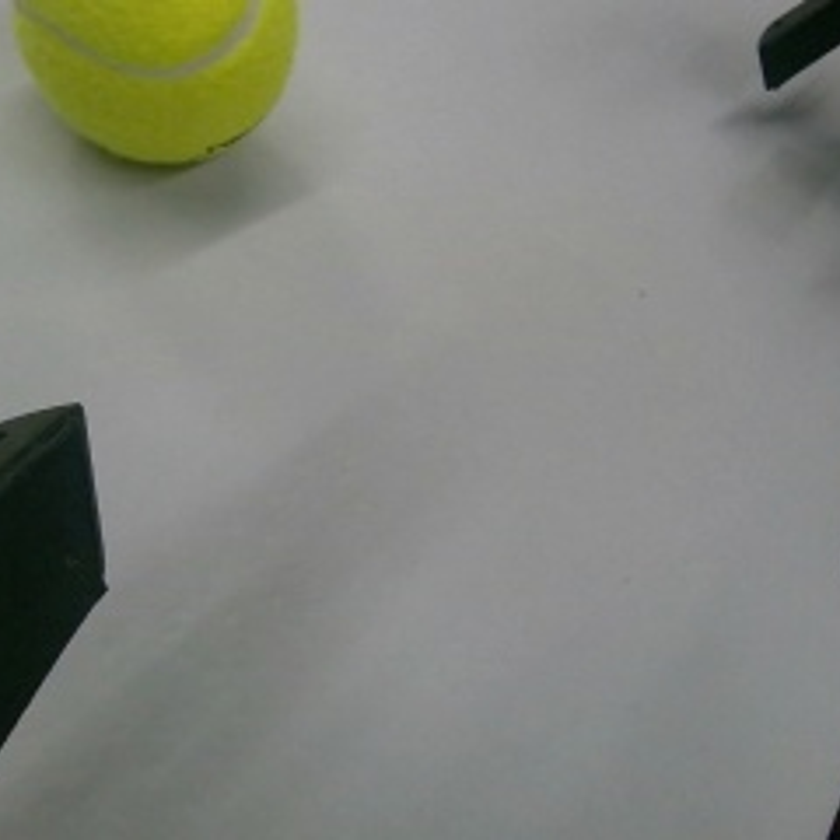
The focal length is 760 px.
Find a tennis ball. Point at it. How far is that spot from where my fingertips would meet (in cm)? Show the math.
Where the fingertips would meet: at (460, 433), depth ≈ 11.2 cm
Tennis ball: at (159, 71), depth ≈ 16.2 cm
Ahead = object depth - fingertip depth = 16.2 - 11.2 = 5.0 cm
Right of the fingertips ≈ -6.0 cm
Down from the fingertips ≈ -7.7 cm
Distance = √(ahead² + right² + down²) = √(5.0² + (-6.0)² + (-7.7)²) = 11.0 cm
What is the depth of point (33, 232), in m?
0.18
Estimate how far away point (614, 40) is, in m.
0.31
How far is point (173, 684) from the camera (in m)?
0.14
